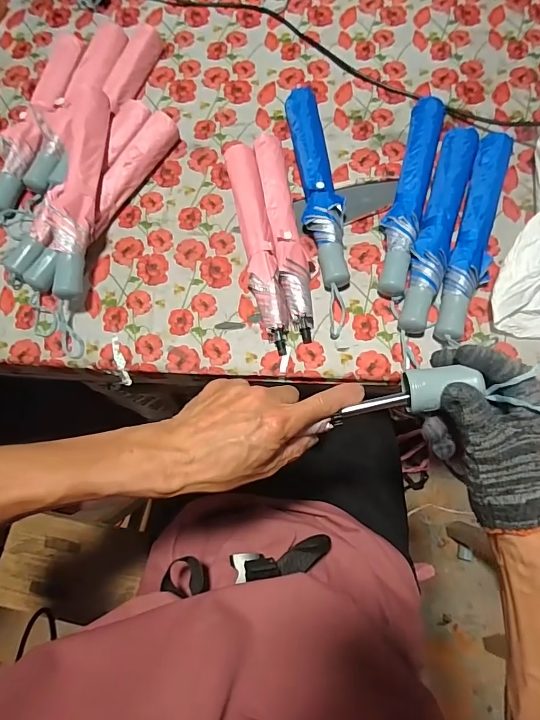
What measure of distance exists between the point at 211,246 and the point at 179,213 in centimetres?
8.7

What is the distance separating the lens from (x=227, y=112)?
2.441ft

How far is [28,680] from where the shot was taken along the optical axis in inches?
9.81

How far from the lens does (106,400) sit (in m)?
1.264

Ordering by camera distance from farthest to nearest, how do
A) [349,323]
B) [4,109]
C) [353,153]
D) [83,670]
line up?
[4,109] → [353,153] → [349,323] → [83,670]

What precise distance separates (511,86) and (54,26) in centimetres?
88.6

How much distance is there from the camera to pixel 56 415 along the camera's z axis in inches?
45.20

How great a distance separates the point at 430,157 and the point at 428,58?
0.246m

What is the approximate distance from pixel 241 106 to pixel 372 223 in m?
0.329

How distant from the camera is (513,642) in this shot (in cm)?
33.3

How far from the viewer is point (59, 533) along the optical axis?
0.655m

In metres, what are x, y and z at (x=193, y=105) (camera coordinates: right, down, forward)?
(-0.137, -0.459, 0.755)

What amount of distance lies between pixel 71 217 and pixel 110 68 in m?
0.355

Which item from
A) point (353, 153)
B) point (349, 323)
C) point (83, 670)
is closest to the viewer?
point (83, 670)

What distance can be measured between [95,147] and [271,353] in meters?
0.420

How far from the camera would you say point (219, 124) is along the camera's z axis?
2.418 ft

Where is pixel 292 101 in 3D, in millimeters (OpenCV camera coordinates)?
(37, -431, 700)

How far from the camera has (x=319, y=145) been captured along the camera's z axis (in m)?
0.670

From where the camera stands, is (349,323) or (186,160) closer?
(349,323)

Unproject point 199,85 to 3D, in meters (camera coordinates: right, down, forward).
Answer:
(-0.129, -0.503, 0.767)

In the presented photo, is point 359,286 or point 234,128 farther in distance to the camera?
point 234,128

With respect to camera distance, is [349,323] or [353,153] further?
[353,153]

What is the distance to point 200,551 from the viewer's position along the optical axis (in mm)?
457
